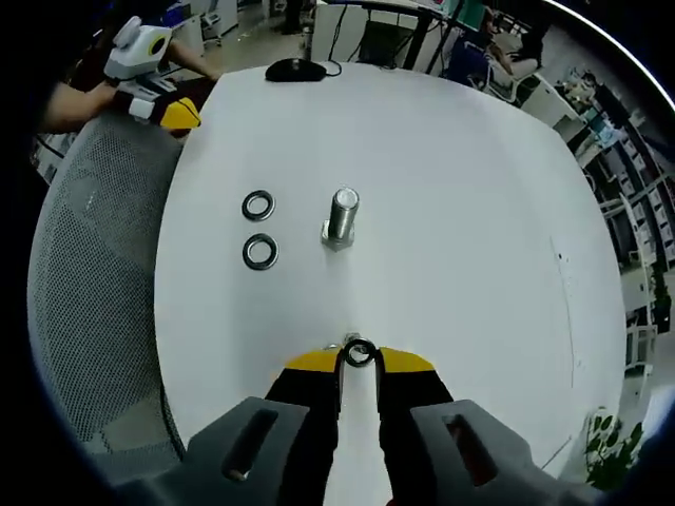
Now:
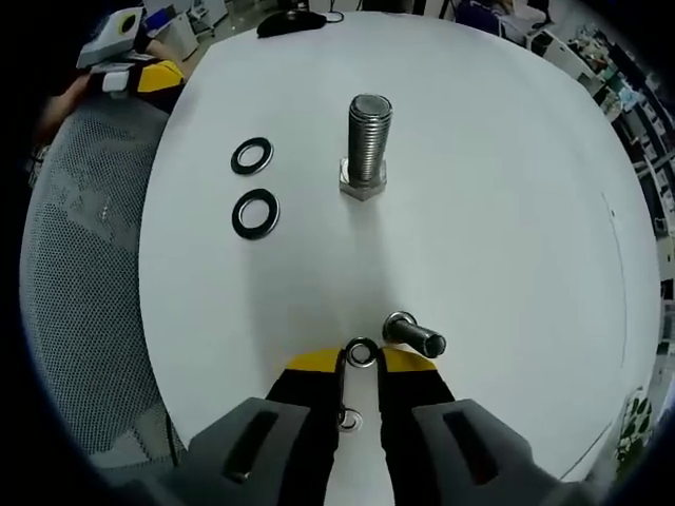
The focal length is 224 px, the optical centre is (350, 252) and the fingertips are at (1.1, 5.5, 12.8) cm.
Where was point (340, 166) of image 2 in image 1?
[322, 225]
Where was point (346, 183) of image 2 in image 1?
[326, 239]
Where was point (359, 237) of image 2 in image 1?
[331, 278]
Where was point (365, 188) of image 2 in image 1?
[339, 243]
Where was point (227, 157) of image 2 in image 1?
[237, 202]
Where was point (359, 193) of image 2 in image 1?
[334, 246]
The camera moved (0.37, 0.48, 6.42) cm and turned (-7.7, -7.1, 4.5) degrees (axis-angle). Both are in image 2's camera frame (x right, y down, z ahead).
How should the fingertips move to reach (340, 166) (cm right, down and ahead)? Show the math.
Match in image 1: (322, 225)
Lens distortion: too large to triangulate
Estimated depth ≈ 14.9 cm
Right of the camera ≈ -0.8 cm
Down from the camera ≈ -6.1 cm
Offset = (right, down, depth) − fingertips = (-0.8, -6.1, 14.9) − (1.1, 5.5, 12.8) = (-1.9, -11.6, 2.1) cm
Between the fingers? no
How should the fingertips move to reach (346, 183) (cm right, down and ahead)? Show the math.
Match in image 1: (326, 239)
Lens distortion: too large to triangulate
Estimated depth ≈ 13.5 cm
Right of the camera ≈ -0.3 cm
Down from the camera ≈ -4.3 cm
Offset = (right, down, depth) − fingertips = (-0.3, -4.3, 13.5) − (1.1, 5.5, 12.8) = (-1.4, -9.8, 0.7) cm
Between the fingers? no
